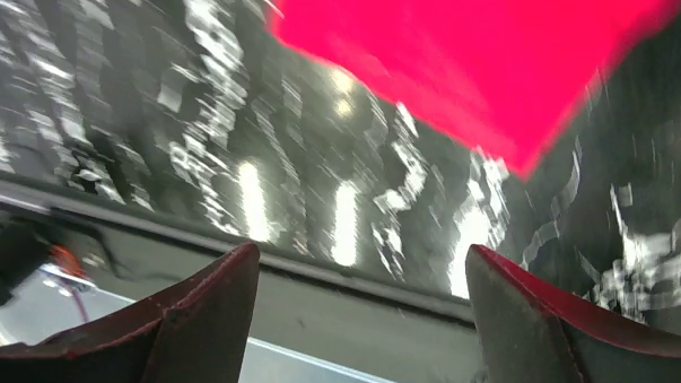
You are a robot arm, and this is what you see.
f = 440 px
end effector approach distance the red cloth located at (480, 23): 5.2 inches
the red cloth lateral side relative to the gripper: right
